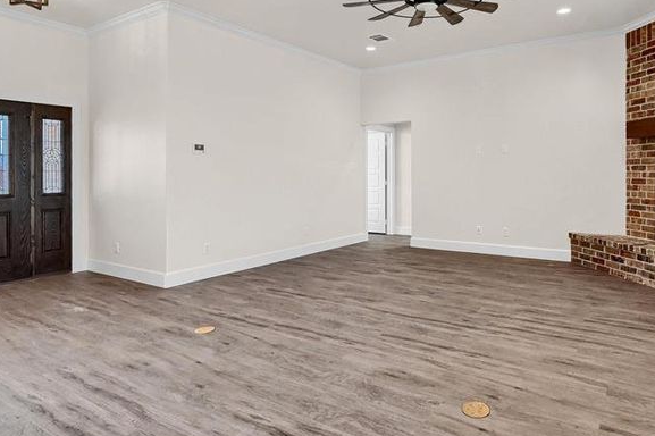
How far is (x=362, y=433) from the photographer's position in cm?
212

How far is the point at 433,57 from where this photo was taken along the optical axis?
657 cm

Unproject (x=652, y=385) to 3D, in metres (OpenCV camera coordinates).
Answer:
(1.80, 0.93, 2.28)

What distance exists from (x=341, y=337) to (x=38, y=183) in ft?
14.3

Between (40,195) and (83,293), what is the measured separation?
1.55 meters

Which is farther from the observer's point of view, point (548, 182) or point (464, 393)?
point (548, 182)

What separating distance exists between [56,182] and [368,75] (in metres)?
4.67

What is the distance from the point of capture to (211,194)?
214 inches

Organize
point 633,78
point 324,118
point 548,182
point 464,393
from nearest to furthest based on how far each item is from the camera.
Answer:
point 464,393
point 633,78
point 548,182
point 324,118

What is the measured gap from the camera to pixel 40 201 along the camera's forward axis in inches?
227

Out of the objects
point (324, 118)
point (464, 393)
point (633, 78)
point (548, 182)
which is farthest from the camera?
point (324, 118)

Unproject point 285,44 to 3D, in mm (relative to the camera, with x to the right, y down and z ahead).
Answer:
(-535, -2364, 6087)

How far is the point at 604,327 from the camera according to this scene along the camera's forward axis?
10.4 ft

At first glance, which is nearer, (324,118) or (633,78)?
(633,78)

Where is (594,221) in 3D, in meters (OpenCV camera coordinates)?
(3.45, 0.06, 5.31)

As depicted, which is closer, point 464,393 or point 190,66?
point 464,393

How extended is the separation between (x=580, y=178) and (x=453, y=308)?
9.76 ft

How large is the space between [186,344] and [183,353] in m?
0.16

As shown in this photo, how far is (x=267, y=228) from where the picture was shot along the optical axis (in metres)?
6.10

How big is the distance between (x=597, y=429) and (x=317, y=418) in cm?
132

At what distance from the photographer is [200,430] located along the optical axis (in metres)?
2.26

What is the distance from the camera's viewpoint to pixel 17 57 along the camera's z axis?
5.45 meters

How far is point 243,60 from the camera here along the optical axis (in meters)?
5.62
